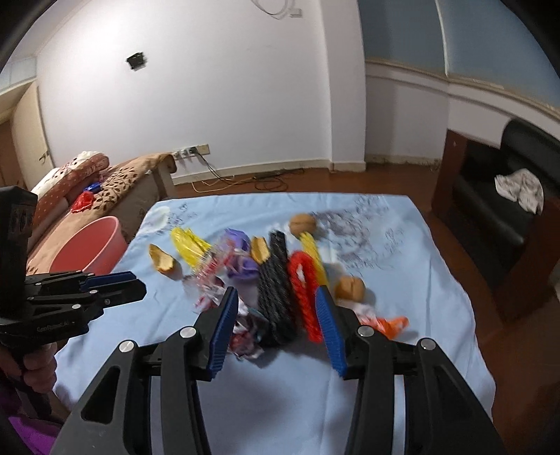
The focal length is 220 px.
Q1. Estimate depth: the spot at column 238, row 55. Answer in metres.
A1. That's 1.145 m.

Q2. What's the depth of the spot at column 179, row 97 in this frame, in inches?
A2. It's about 51.9 in away.

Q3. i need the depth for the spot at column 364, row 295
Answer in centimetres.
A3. Close to 22.6 cm.

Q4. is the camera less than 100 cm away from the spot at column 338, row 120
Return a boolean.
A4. False

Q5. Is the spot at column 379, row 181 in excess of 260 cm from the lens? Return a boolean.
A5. False

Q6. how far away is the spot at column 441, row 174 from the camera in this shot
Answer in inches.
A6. Its depth is about 37.3 in.

